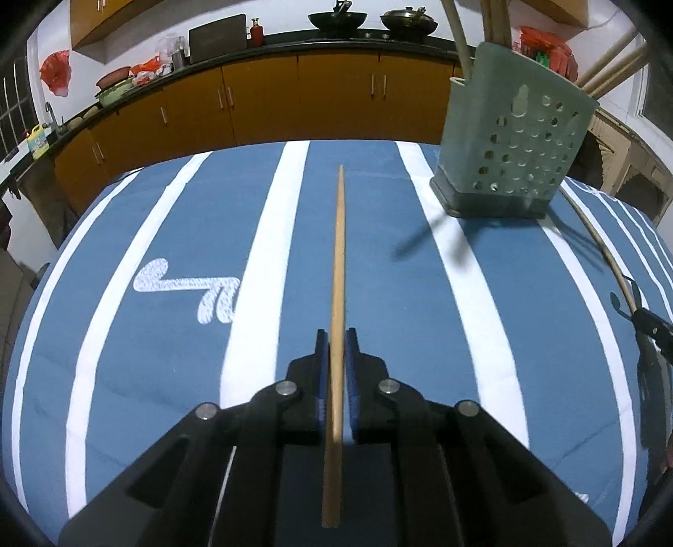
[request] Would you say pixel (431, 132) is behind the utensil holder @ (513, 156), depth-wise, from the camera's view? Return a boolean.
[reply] true
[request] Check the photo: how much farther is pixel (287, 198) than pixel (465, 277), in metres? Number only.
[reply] 0.055
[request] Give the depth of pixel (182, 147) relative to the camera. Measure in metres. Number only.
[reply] 1.200
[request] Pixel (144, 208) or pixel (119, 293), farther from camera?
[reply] pixel (144, 208)
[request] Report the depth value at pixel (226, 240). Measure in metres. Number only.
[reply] 0.181
